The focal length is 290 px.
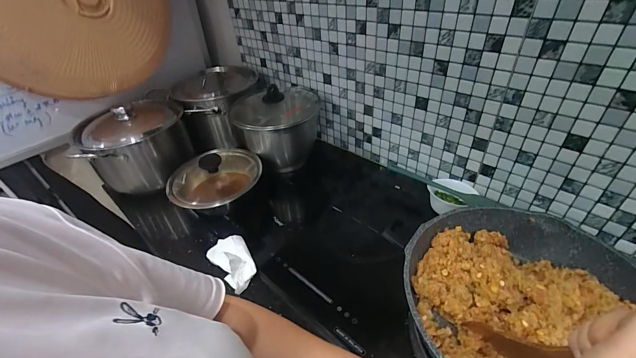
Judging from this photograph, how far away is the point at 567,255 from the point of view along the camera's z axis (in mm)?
487

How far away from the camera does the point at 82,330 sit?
160 mm

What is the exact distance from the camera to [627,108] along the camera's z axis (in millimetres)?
466

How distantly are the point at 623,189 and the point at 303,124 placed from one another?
2.150 ft

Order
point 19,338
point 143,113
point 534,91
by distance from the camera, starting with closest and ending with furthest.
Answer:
point 19,338 → point 534,91 → point 143,113

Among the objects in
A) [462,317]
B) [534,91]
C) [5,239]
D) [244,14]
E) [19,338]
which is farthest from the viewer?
[244,14]

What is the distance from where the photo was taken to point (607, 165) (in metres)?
0.520

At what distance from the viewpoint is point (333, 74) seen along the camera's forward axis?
845 mm

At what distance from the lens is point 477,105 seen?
61.8 cm

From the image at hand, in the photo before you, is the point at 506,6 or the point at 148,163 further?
the point at 148,163

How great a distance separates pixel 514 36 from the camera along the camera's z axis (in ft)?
1.692

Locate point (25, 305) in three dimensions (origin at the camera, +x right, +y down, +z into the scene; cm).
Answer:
(-15.3, 6.6, 15.3)

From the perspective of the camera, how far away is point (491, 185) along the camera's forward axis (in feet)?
2.248

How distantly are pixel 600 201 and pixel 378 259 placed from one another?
1.415ft

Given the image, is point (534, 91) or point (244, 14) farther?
point (244, 14)

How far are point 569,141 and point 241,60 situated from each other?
1.020m

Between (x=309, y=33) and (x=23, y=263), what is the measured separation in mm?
818

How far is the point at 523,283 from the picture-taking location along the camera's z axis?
41.9cm

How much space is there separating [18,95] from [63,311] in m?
0.917

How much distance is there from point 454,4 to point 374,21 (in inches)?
7.12

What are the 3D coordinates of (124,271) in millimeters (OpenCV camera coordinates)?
(-147, 70, 223)

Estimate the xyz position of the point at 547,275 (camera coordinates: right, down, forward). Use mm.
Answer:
(350, 147, 448)

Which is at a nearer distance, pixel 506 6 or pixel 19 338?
pixel 19 338
